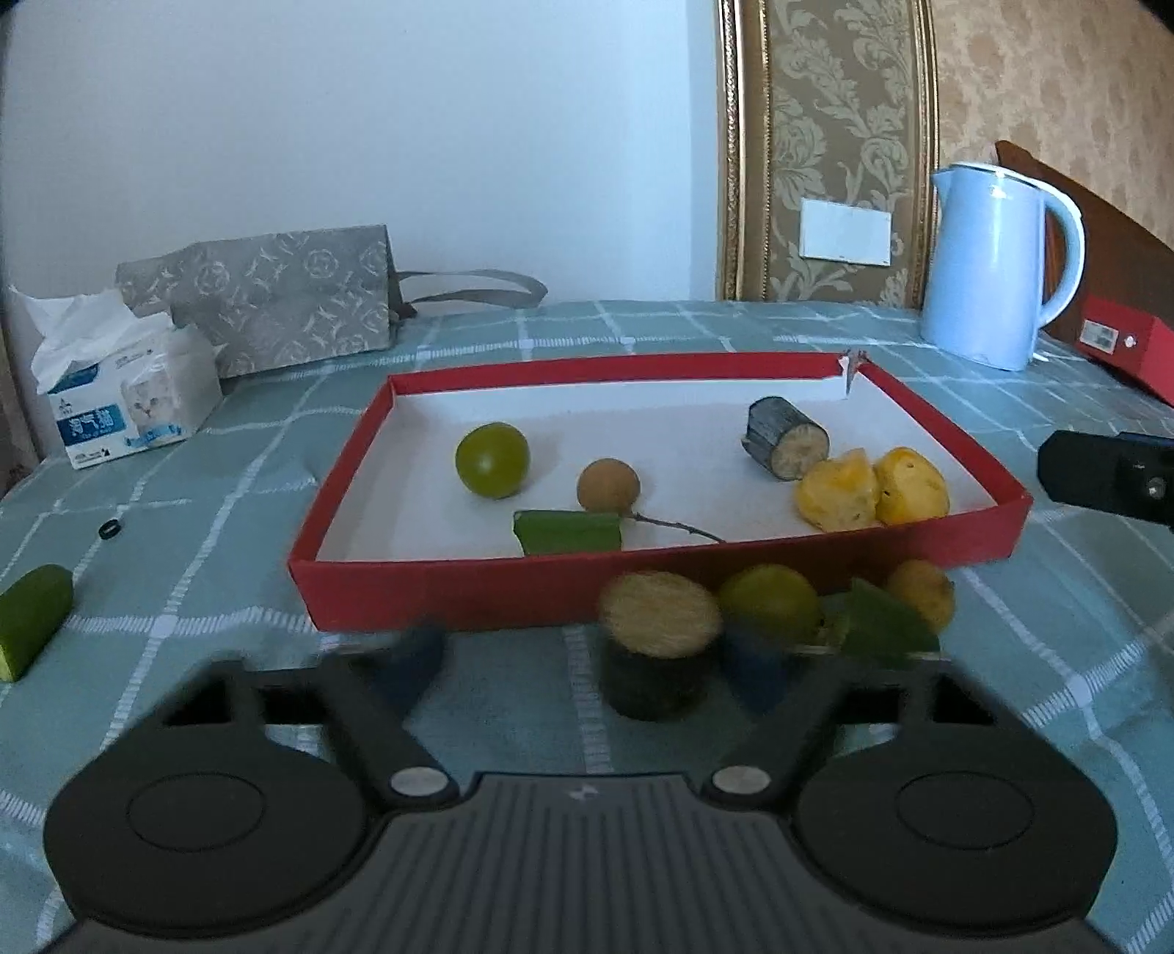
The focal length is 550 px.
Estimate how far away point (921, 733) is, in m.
0.062
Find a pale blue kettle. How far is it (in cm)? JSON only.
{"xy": [984, 312], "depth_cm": 47.4}
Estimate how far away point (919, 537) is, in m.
0.191
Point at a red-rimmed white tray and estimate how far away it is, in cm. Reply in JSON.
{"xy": [393, 544], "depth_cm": 23.1}
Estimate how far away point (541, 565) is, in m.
0.171
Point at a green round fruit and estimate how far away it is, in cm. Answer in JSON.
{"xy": [495, 452], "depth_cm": 24.6}
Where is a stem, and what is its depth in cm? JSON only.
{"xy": [637, 518], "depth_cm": 24.4}
